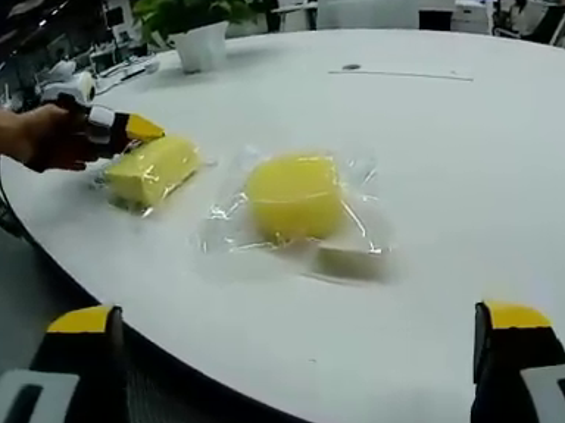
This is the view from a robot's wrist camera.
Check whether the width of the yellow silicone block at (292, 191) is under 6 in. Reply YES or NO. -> YES
